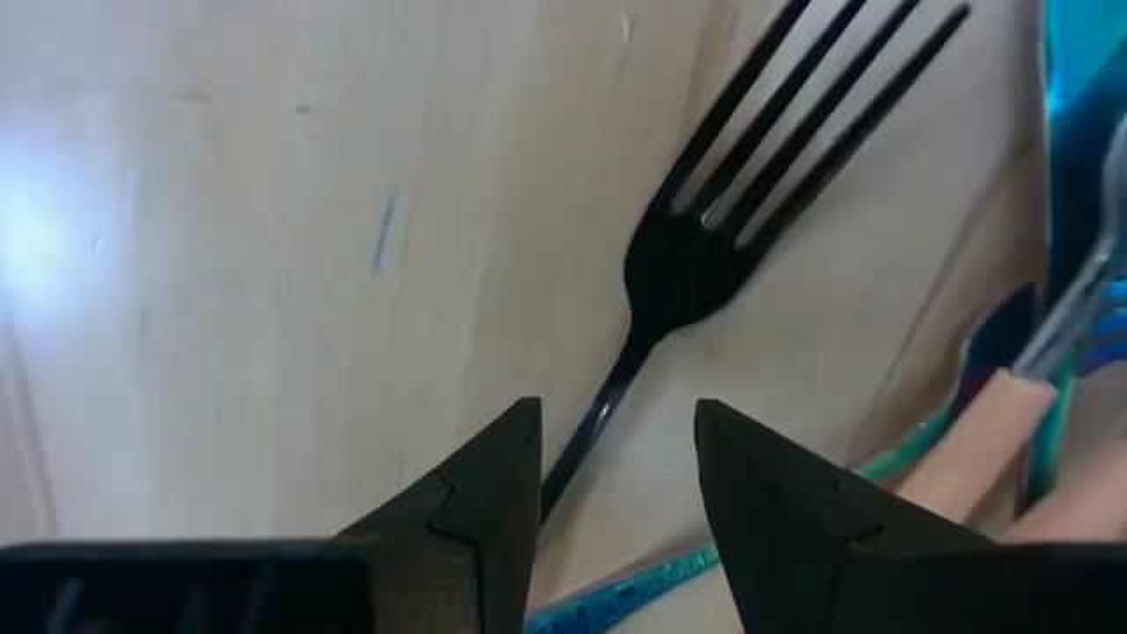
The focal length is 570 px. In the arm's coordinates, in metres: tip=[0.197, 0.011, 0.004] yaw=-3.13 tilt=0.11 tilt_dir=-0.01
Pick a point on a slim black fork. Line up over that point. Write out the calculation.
Slim black fork: pixel (740, 210)
Where the gripper would land: (623, 380)
Offset right in the image ~ 0.021 m
Offset up in the image ~ 0.038 m
Image right, in the arm's axes = (cos(yaw), sin(yaw)) = (cos(-3.13), sin(-3.13)) = (-1.000, -0.012)
Image up, in the arm's axes = (-sin(yaw), cos(yaw)) = (0.012, -1.000)
Move = offset right * image right + offset up * image up = 0.021 * (-1.000, -0.012) + 0.038 * (0.012, -1.000) = (-0.021, -0.038) m
Target = tip + move = (0.197, 0.011) + (-0.021, -0.038) = (0.176, -0.027) m
Length of the move = sqrt((-0.021)**2 + (-0.038)**2) = 0.043 m
Lined up to begin with (within 0.02 m)? 0.043 >= 0.02, so no
